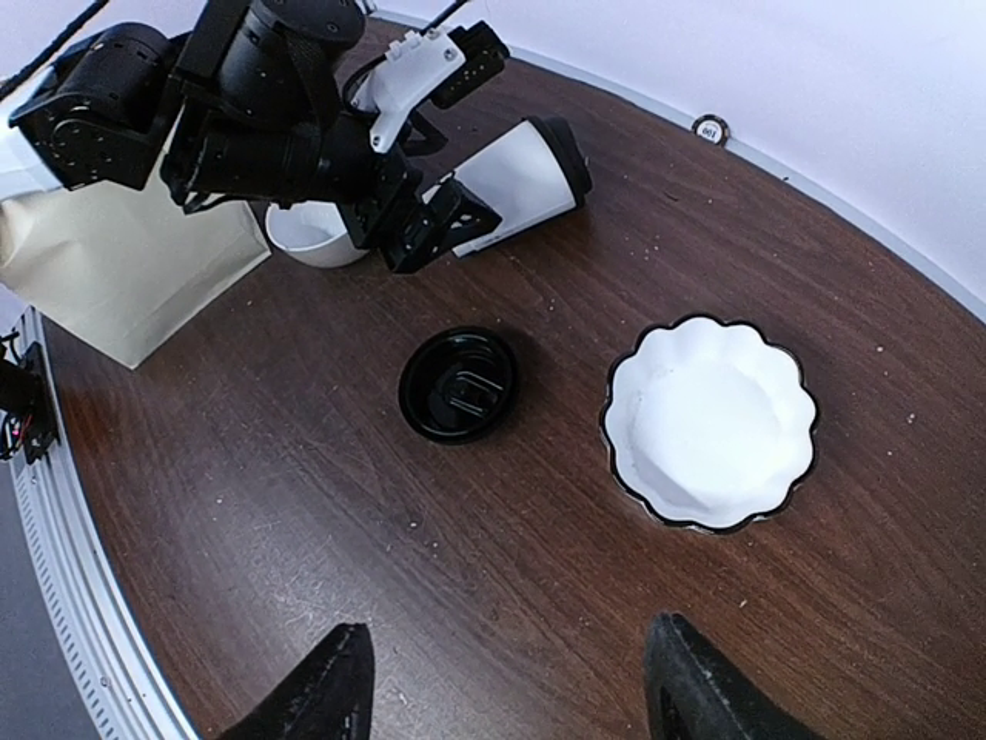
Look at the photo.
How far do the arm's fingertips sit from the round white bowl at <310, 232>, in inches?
Approx. 17.5 in.
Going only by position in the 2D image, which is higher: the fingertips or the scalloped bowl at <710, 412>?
The scalloped bowl at <710, 412>.
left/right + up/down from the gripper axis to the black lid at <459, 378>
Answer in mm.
Left by 33 mm, down by 75 mm.
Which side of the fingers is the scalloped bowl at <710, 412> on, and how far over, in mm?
Right by 140 mm.
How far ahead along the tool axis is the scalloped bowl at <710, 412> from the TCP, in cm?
Approx. 23.2 cm.
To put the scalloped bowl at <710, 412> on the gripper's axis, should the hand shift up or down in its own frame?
Down.
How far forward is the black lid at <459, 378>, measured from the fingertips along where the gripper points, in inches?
Approx. 11.2 in.
